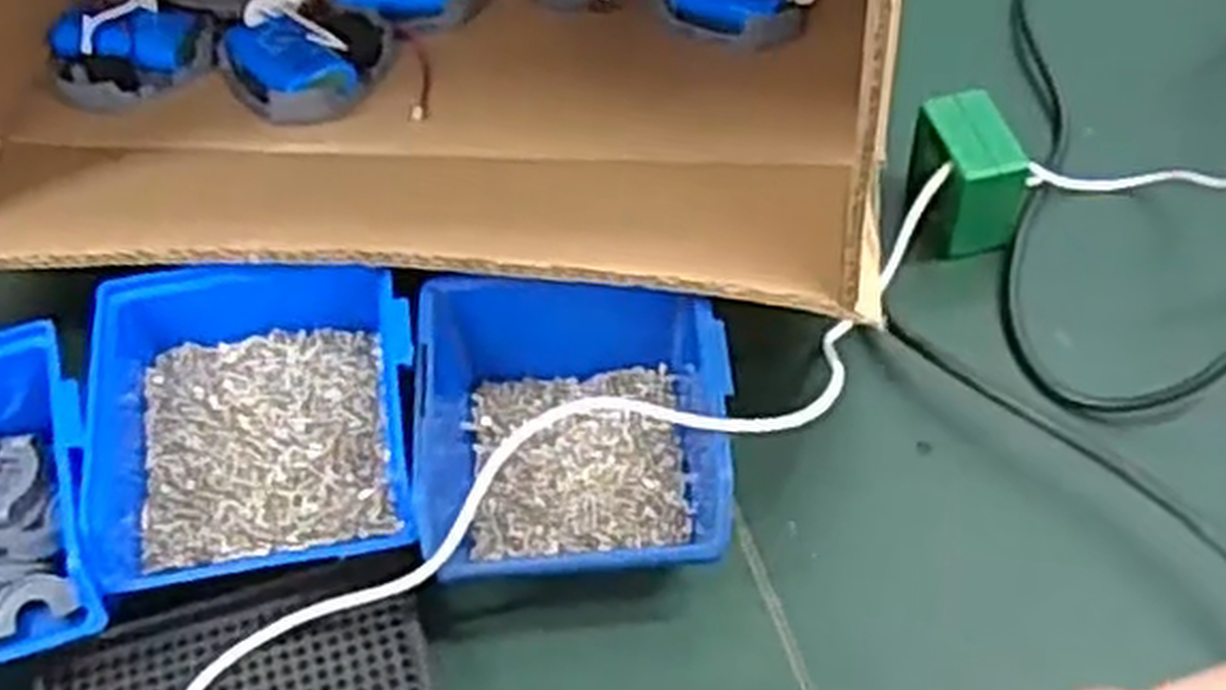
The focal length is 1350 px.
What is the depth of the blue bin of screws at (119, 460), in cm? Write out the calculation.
Opposite edges: (249, 265), (249, 575)
True span ≈ 12.0 cm
Span in pixels = 575 - 265 = 310 px
Depth = focal length × true span / span in pixels = 1350 × 12.0 / 310 = 52.3 cm
